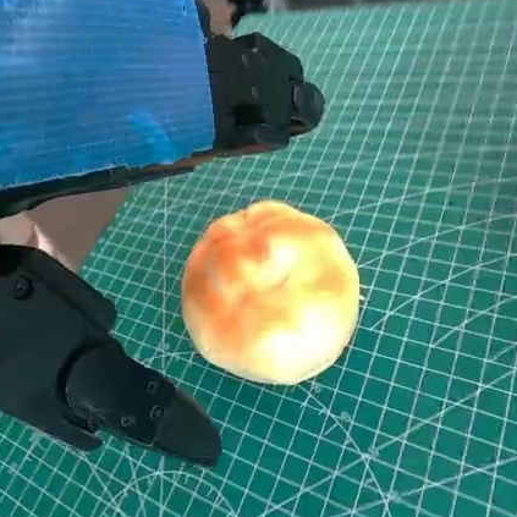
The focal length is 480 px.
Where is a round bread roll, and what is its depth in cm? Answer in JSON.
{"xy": [273, 291], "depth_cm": 18.0}
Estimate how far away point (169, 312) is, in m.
0.25
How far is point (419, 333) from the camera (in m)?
0.20
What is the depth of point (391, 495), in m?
0.17
